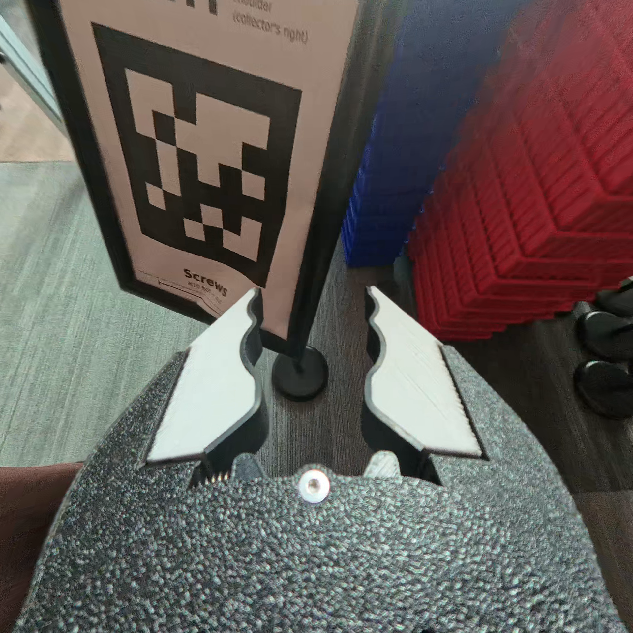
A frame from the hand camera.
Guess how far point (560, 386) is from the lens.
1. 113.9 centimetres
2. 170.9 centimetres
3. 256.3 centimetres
1

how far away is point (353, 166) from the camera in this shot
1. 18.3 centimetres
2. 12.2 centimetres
1

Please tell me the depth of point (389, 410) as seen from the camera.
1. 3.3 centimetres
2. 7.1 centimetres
2

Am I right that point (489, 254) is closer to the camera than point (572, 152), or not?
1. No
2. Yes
1

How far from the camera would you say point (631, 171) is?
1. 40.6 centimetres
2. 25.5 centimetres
1

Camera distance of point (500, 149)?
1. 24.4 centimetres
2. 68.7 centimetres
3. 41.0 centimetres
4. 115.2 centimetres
2

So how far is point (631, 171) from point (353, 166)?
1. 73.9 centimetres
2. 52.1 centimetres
2

